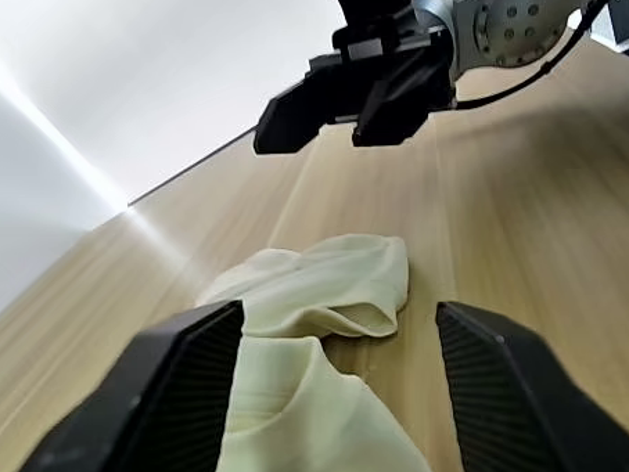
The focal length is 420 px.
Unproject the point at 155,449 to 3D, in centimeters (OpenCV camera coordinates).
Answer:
(-2.3, 3.1, 6.0)

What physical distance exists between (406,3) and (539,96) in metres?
0.14

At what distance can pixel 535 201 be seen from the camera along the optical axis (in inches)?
9.56

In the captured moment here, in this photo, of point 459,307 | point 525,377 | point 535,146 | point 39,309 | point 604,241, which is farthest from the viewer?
point 39,309

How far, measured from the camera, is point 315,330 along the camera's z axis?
0.23 m

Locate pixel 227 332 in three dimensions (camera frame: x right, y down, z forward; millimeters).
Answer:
(-19, 21, 91)

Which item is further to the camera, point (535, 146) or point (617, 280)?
point (535, 146)

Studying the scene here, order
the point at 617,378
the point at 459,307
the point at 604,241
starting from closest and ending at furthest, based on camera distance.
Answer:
1. the point at 459,307
2. the point at 617,378
3. the point at 604,241

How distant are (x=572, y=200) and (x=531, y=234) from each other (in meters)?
0.03

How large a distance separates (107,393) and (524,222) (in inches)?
8.99

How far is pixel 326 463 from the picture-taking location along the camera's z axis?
0.15 meters

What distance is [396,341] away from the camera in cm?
20.7

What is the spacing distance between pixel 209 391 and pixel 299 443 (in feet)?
0.33

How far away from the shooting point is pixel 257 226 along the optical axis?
430mm

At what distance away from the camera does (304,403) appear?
174mm

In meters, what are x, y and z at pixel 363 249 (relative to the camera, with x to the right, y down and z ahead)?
(0.031, 0.009, 0.265)

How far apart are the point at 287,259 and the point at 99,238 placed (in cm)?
61.1

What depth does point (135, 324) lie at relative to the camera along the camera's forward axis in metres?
0.38

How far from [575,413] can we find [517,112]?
1.078 feet

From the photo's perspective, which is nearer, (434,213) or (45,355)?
(434,213)

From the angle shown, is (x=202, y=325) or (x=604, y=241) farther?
(x=604, y=241)

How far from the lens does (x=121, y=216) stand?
856mm

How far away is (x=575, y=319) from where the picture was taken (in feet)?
0.56
